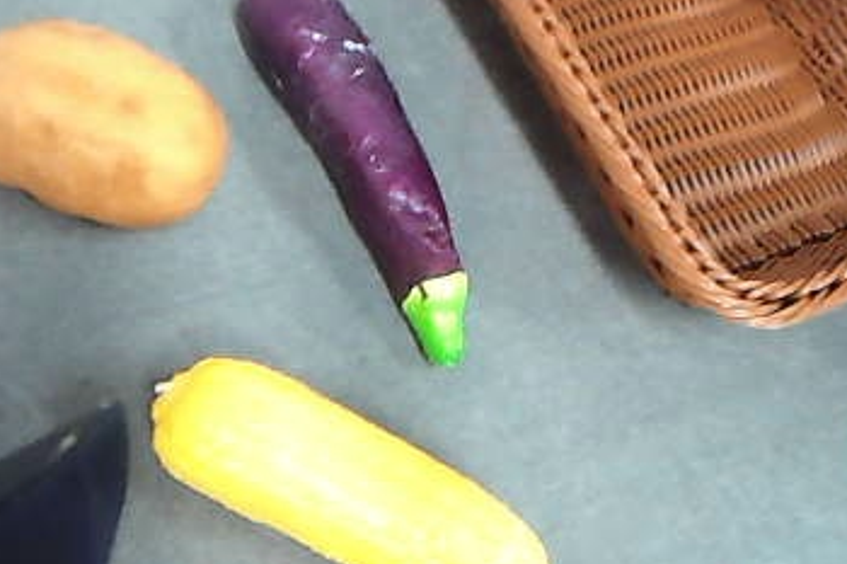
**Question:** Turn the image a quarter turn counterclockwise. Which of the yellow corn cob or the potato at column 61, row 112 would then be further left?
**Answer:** the potato

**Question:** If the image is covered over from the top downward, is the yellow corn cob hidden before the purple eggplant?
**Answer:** no

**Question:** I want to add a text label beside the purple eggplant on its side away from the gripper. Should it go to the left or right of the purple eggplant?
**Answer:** left

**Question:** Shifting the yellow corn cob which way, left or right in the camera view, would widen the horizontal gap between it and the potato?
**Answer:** right

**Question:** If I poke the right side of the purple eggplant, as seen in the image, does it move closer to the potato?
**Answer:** yes

